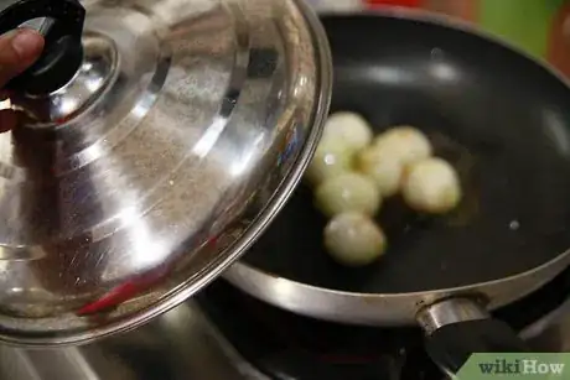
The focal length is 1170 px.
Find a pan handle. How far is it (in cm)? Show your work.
Location: (465, 333)
Edges: (421, 326), (524, 343)
Apparent size = sqrt((524 - 421)^2 + (343 - 326)^2) = 104 px
True size ≈ 5.3 cm
Distance from the camera = focal length * true size / apparent size = 1170 * 5.3 / 104 = 59.6 cm
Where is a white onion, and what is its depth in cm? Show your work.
Location: (348, 194)
Edges: (315, 196), (379, 194)
Apparent size = sqrt((379 - 315)^2 + (196 - 194)^2) = 64 px
True size ≈ 4.0 cm
Distance from the camera = focal length * true size / apparent size = 1170 * 4.0 / 64 = 73.1 cm
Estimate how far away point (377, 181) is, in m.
0.745
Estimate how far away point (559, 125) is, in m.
0.783
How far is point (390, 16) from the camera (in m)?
0.839
